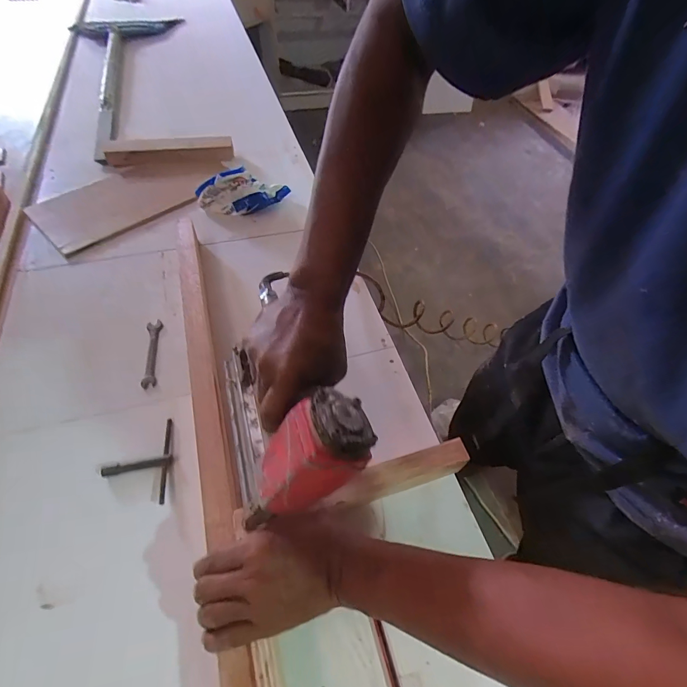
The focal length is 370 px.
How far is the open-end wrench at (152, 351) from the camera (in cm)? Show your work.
Edge pixels: (155, 322), (147, 389)
Physical size parallel to the image plane ~ 9.6 cm
Size in the image = sqrt((155 - 147)**2 + (389 - 322)**2) = 67 px
Distance from the camera = focal length * physical size / size in the image = 370 * 9.6 / 67 = 53.0 cm
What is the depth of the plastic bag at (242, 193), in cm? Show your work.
Edge pixels: (207, 210), (283, 185)
Physical size parallel to the image plane ~ 15.6 cm
Size in the image = sqrt((283 - 207)**2 + (210 - 185)**2) = 80 px
Distance from the camera = focal length * physical size / size in the image = 370 * 15.6 / 80 = 72.2 cm
